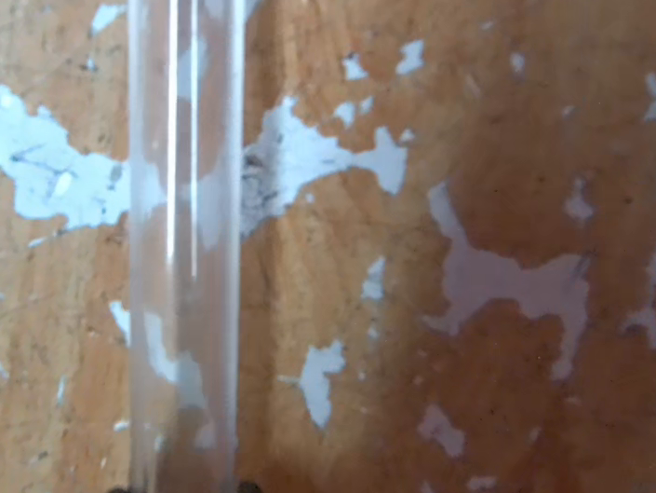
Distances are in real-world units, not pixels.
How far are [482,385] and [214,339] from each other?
1.73 inches

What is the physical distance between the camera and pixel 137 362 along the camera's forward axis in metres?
0.098

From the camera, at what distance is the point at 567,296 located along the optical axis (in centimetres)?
10.8

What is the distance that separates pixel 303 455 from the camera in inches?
4.38

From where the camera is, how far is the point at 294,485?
113 millimetres

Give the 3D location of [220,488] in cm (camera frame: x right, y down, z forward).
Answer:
(-1.9, 3.6, 10.6)

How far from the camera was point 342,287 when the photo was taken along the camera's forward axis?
10.1 centimetres

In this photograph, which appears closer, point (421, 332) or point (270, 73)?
point (270, 73)

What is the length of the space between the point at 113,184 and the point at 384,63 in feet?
0.138

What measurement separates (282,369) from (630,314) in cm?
5.4

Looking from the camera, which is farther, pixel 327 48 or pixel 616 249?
pixel 616 249

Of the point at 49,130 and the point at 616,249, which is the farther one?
the point at 616,249

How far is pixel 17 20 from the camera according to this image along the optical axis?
0.076m

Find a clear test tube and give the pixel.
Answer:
(191,6)

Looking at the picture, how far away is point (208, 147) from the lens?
0.087 metres

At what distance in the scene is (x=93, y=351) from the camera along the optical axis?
0.097 metres

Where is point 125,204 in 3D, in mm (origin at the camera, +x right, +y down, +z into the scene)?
(-30, -6, 89)

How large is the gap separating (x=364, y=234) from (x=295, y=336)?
19 millimetres
